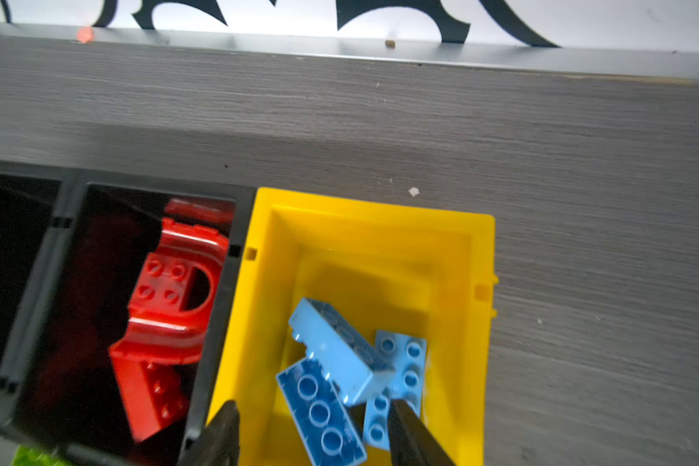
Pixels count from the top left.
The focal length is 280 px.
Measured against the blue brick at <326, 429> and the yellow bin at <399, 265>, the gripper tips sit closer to the blue brick.
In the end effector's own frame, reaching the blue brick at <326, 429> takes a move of 0.3 inches right, 2.9 inches down and 1.7 inches forward.
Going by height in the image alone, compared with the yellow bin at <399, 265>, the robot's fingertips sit lower.
